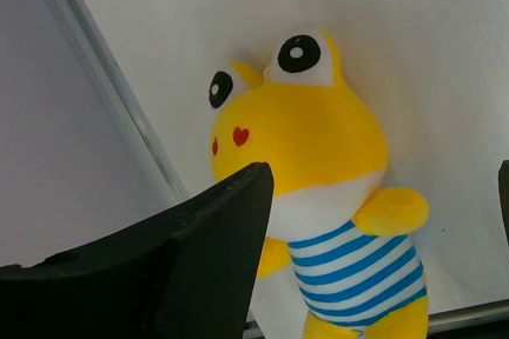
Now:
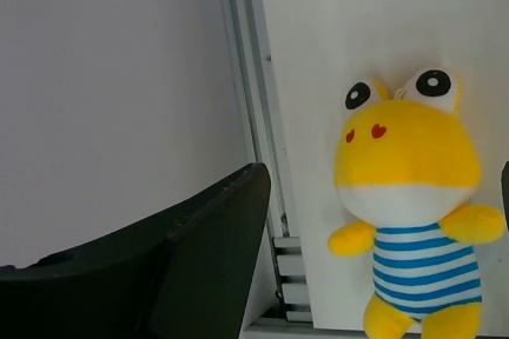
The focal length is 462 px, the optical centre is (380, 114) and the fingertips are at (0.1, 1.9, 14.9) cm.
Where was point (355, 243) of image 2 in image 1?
[271, 261]
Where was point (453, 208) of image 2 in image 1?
[363, 200]
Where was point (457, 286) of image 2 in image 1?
[392, 288]
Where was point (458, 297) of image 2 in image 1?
[397, 299]
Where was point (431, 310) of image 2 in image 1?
[371, 320]
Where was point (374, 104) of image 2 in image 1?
[238, 96]
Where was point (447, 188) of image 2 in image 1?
[350, 181]
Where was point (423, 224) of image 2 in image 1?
[335, 227]
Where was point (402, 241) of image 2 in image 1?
[318, 253]
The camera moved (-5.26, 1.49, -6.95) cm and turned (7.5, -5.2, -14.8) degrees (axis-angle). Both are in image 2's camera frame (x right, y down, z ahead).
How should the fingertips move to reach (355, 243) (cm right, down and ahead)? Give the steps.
In image 1: (271, 261)
Lens distortion: small
Without the rotation = (271, 261) rotated by (-7.5, 5.2, 14.8) degrees = (268, 297)
Disparity in x = 268 - 355 = -87 px
Pixels from centre = 268 - 380 = -112 px
Depth = (focal length · move right - pixels from centre · move ahead) / disparity = (462 · (-5.26) - (-112) · (-6.95)) / (-87) = (-2430.12 - 778.4) / (-87) = -3208.52 / (-87) = 36.9 cm
Right of the camera = (x - centre x) · depth / focal length = (355 - 380) · 36.9 / 462 = -2.0 cm
Down from the camera = (y - centre y) · depth / focal length = (243 - 114) · 36.9 / 462 = 10.3 cm
From the fingertips = (right, down, depth) - fingertips = (-2.0, 10.3, 36.9) - (0.1, 1.9, 14.9) = (-2.1, 8.4, 22.0) cm
Between the fingers? no
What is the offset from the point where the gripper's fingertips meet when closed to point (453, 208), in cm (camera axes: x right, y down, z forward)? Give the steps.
In image 1: (363, 200)
Lens distortion: small
Without the rotation = (363, 200) rotated by (-7.5, 5.2, 14.8) degrees = (375, 262)
Disparity in x = 375 - 453 = -78 px
Pixels from centre = 375 - 380 = -5 px
Depth = (focal length · move right - pixels from centre · move ahead) / disparity = (462 · (-5.26) - (-5) · (-6.95)) / (-78) = (-2430.12 - 34.75) / (-78) = -2464.87 / (-78) = 31.6 cm
Right of the camera = (x - centre x) · depth / focal length = (453 - 380) · 31.6 / 462 = 5.0 cm
Down from the camera = (y - centre y) · depth / focal length = (208 - 114) · 31.6 / 462 = 6.4 cm
From the fingertips = (right, down, depth) - fingertips = (5.0, 6.4, 31.6) - (0.1, 1.9, 14.9) = (4.9, 4.5, 16.7) cm
Between the fingers? no
